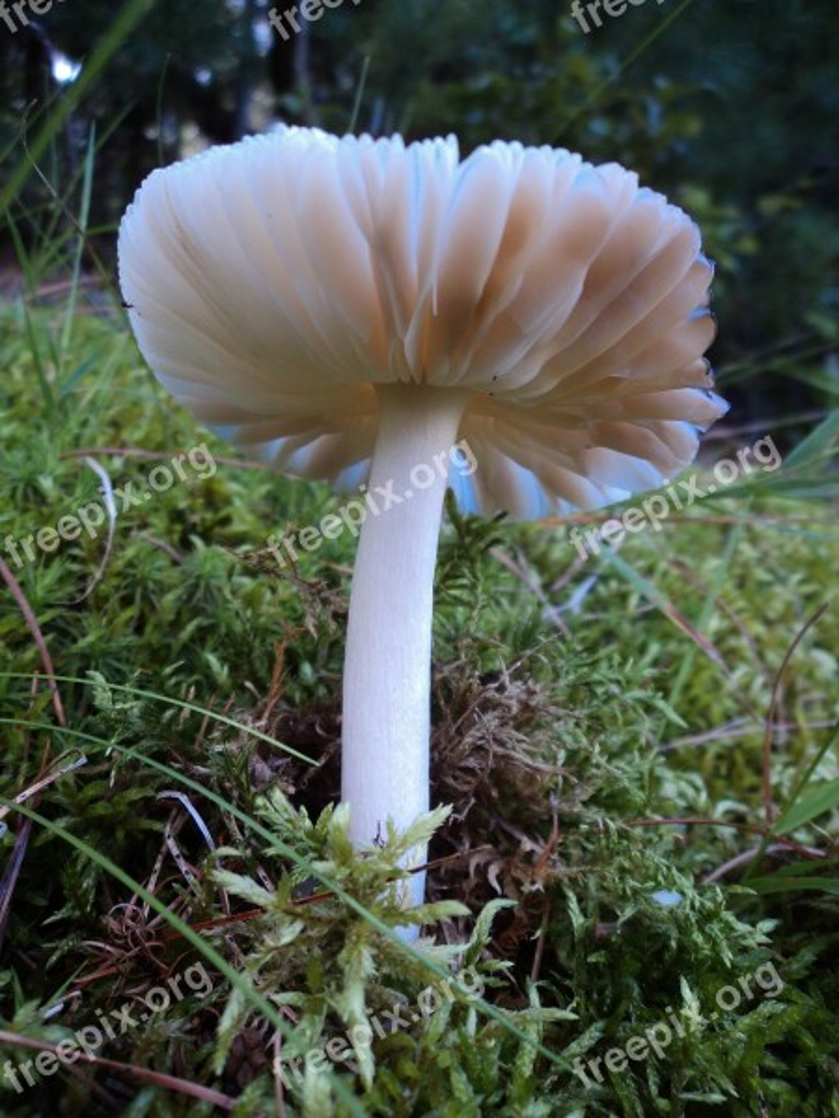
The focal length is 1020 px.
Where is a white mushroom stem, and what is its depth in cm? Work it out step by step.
Location: (398, 615)
Endpoints: (405, 899), (416, 388)
Size in pixels = √((416 - 405)² + (899 - 388)²) = 511 px
True size ≈ 6.4 cm
Depth = focal length · true size / size in pixels = 1020 · 6.4 / 511 = 12.8 cm
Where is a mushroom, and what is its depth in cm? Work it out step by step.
Location: (422, 362)
Endpoints: (349, 138), (422, 893)
Size in pixels = √((422 - 349)² + (893 - 138)²) = 759 px
True size ≈ 8.8 cm
Depth = focal length · true size / size in pixels = 1020 · 8.8 / 759 = 11.8 cm
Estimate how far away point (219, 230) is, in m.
0.11
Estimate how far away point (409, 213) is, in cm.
10.2
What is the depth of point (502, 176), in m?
0.10
